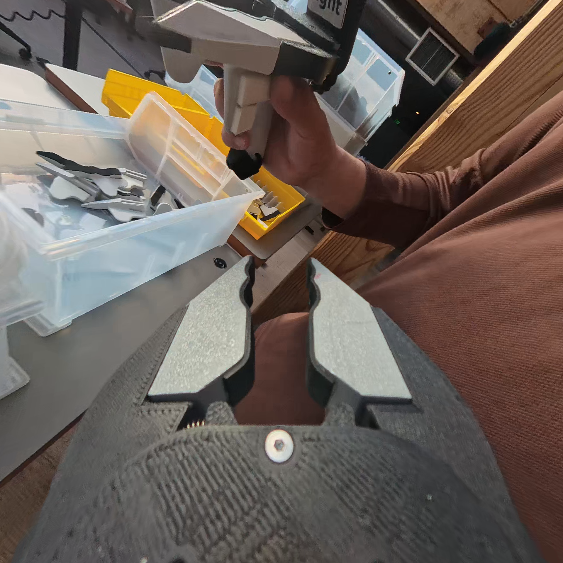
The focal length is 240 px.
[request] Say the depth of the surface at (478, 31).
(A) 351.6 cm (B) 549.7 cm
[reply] (A)
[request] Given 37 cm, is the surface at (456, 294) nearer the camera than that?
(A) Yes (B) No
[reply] (A)
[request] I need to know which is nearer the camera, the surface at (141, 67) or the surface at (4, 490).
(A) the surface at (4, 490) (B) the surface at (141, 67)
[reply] (A)
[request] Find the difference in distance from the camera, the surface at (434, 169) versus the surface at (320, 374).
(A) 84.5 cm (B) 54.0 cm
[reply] (B)
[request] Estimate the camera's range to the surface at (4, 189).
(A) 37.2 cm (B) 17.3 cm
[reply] (A)
